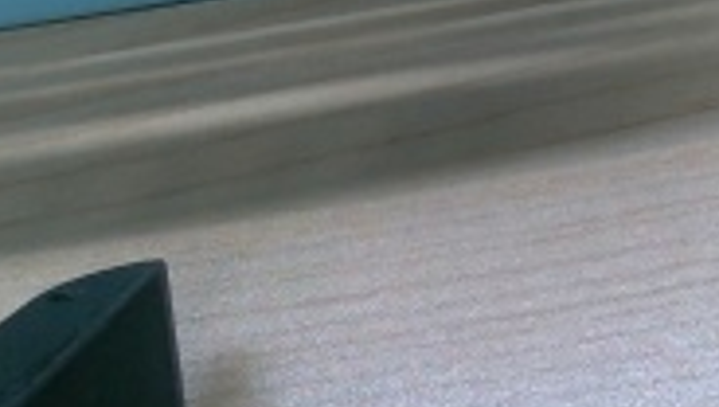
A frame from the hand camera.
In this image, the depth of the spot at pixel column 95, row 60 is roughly 134 millimeters.
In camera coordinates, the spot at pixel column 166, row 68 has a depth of 131 millimeters.
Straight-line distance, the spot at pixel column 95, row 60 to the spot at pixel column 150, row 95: 11 millimeters.
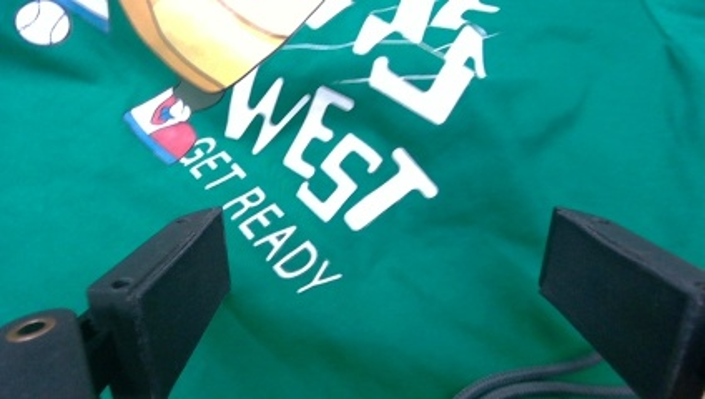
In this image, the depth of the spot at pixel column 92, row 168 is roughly 142 millimeters.
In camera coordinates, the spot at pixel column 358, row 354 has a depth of 113 millimeters.
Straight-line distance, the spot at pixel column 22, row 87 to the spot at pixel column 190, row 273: 152 millimeters.
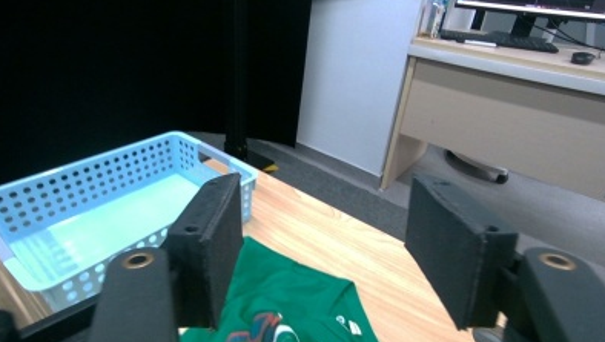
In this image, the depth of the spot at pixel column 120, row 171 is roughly 524 millimeters.
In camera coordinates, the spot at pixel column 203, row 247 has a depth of 69 millimeters.
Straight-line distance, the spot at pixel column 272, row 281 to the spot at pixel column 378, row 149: 1258 millimeters.
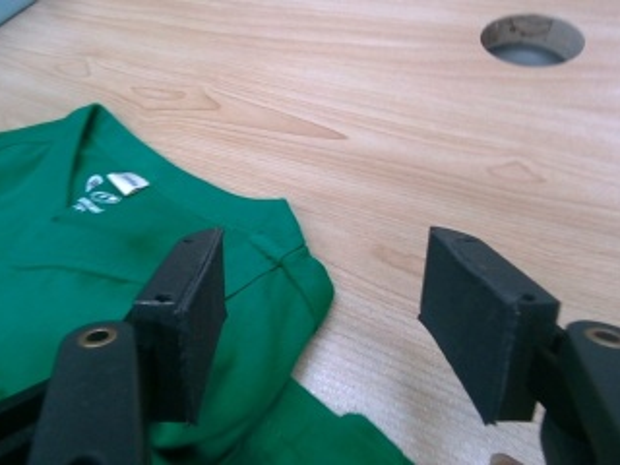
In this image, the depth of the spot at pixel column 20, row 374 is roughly 130 millimeters.
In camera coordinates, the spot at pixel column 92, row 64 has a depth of 258 millimeters.
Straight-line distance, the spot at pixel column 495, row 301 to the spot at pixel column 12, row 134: 253 millimeters.
